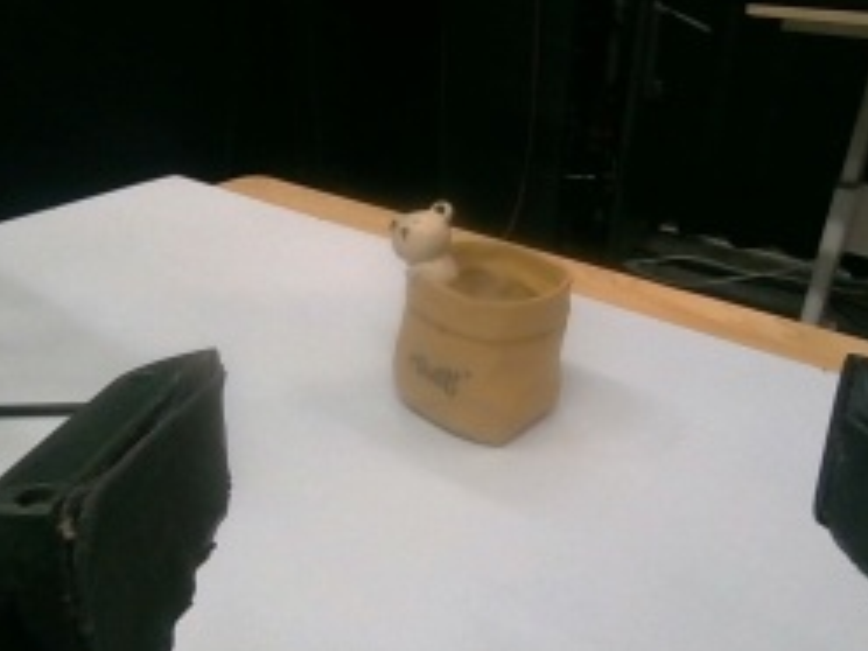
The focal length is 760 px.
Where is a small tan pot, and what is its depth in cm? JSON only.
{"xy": [481, 334], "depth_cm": 33.5}
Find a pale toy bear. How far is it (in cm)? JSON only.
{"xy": [418, 229], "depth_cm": 34.2}
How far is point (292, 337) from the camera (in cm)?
45.6
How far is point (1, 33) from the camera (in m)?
1.077
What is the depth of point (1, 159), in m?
1.133
